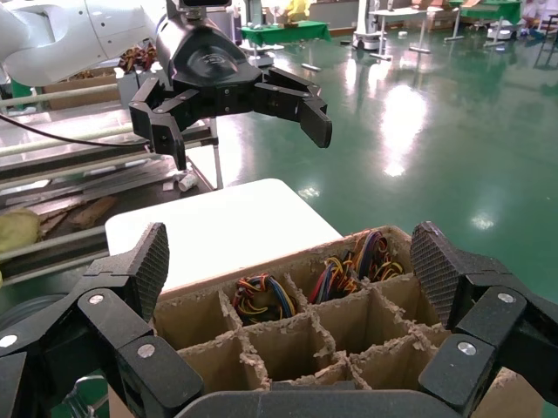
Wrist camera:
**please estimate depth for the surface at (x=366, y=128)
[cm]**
I'd estimate 350.0 centimeters.

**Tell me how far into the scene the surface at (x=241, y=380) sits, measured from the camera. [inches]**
About 18.7 inches.

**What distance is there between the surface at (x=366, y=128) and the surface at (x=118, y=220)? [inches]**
The distance is about 110.2 inches.

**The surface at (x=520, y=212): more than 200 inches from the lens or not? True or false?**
false

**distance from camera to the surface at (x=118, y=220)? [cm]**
Looks like 113.2 centimeters.

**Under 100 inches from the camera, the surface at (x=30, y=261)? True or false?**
true

